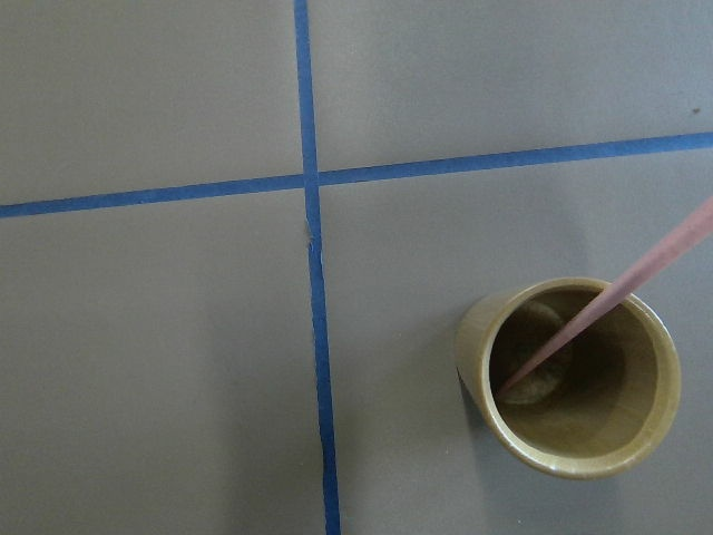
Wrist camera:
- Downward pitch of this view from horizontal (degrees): 83
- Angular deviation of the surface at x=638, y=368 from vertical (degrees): 2
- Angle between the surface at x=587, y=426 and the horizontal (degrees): 90
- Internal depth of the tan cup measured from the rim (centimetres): 12
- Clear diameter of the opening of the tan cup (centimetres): 7
